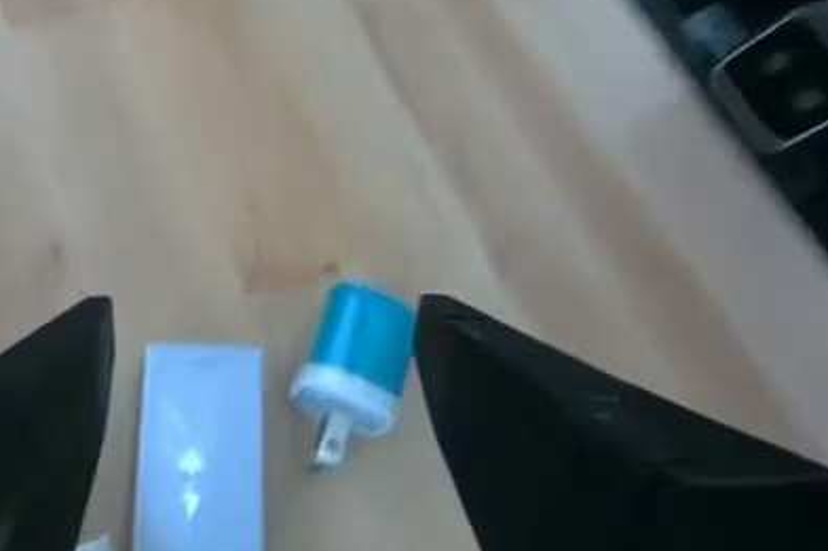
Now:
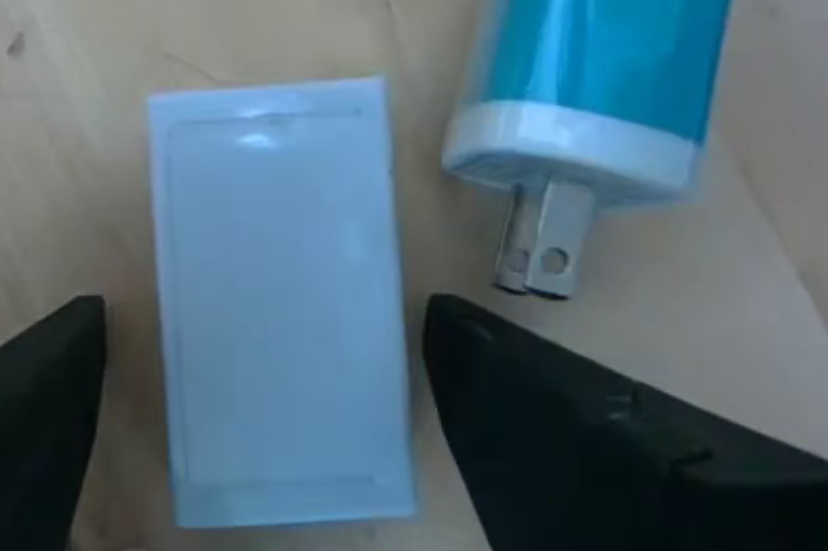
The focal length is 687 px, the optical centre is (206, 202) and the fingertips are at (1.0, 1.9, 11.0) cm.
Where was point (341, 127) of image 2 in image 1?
[240, 369]
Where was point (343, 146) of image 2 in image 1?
[240, 378]
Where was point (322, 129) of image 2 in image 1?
[231, 369]
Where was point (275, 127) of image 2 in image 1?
[209, 365]
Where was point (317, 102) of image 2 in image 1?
[230, 355]
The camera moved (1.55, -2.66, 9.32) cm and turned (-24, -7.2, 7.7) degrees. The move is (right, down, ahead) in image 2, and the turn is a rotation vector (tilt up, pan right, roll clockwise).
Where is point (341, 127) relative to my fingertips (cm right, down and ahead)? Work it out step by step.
Match in image 1: (240, 369)
Lens distortion: small
With the camera's turn undone = (240, 369) rotated by (24, 7.2, -7.7) degrees = (330, 65)
Shift in y = 65 - 127 = -62 px
Pixels from centre = 65 - 202 = -137 px
Depth = (focal length × move down - pixels from centre × move ahead) / shift = (687 × (-2.66) - (-137) × 9.32) / (-62) = (-1827.42 - (-1276.84)) / (-62) = -550.58 / (-62) = 8.9 cm
Right of the camera = (x - centre x) × depth / focal length = (341 - 206) × 8.9 / 687 = 1.7 cm
Down from the camera = (y - centre y) × depth / focal length = (127 - 202) × 8.9 / 687 = -1.0 cm
From the fingertips = (right, down, depth) - fingertips = (1.7, -1.0, 8.9) - (1.0, 1.9, 11.0) = (0.7, -2.9, -2.1) cm
Would closing now pinch that exact spot? no
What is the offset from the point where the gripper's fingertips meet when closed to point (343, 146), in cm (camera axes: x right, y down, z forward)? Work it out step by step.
Match in image 1: (240, 378)
Lens distortion: small
With the camera's turn undone = (240, 378) rotated by (24, 7.2, -7.7) degrees = (331, 74)
Shift in y = 74 - 146 = -72 px
Pixels from centre = 74 - 202 = -128 px
Depth = (focal length × move down - pixels from centre × move ahead) / shift = (687 × (-2.66) - (-128) × 9.32) / (-72) = (-1827.42 - (-1192.96)) / (-72) = -634.46 / (-72) = 8.8 cm
Right of the camera = (x - centre x) × depth / focal length = (343 - 206) × 8.8 / 687 = 1.8 cm
Down from the camera = (y - centre y) × depth / focal length = (146 - 202) × 8.8 / 687 = -0.7 cm
From the fingertips = (right, down, depth) - fingertips = (1.8, -0.7, 8.8) - (1.0, 1.9, 11.0) = (0.8, -2.6, -2.2) cm
Would closing now pinch that exact spot? no
